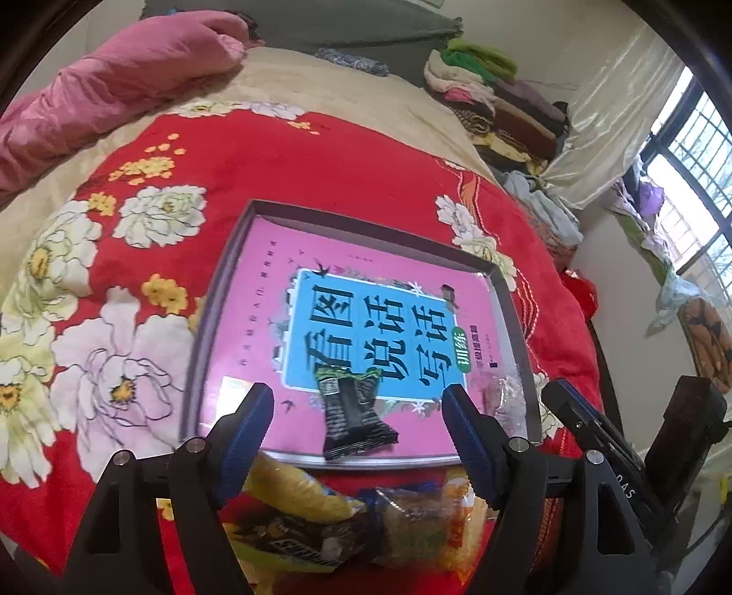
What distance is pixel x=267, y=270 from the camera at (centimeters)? 25
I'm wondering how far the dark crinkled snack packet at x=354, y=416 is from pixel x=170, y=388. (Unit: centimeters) 14
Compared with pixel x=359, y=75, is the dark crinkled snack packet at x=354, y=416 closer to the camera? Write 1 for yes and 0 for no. 1
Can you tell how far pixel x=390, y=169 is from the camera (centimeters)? 43
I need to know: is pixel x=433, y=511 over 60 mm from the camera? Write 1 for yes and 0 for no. 1
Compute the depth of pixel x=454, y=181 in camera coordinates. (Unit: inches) 20
